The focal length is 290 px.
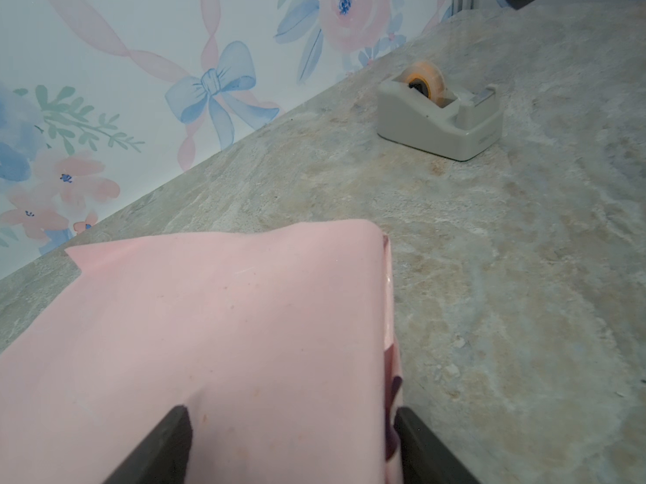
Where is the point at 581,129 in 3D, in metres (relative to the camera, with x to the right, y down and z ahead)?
(0.218, -0.089, 0.277)

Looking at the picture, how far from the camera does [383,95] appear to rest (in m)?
0.321

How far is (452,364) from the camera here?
0.166 m

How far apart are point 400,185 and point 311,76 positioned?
0.336 metres

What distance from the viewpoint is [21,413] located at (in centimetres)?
10.9

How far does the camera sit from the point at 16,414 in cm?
10.9

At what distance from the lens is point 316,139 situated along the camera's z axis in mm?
390

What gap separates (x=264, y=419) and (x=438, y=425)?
3.96 inches

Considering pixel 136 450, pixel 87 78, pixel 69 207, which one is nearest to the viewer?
pixel 136 450

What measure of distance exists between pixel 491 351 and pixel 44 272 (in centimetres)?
47.6

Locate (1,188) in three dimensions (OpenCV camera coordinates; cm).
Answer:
(-41.6, -6.6, 34.2)

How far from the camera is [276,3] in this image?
0.445 metres

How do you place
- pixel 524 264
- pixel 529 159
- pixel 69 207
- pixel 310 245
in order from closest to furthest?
pixel 310 245 → pixel 524 264 → pixel 529 159 → pixel 69 207

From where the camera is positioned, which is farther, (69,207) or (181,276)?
(69,207)

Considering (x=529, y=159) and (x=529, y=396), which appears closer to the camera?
(x=529, y=396)

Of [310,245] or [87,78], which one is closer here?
[310,245]

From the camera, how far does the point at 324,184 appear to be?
1.038 feet

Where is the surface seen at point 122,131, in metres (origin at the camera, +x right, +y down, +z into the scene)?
(-0.285, -0.147, 0.393)

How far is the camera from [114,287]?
15.4 centimetres

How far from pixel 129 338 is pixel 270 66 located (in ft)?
1.523

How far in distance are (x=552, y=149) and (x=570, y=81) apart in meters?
0.120

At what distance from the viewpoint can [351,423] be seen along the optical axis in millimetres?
84

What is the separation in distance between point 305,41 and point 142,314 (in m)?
0.495
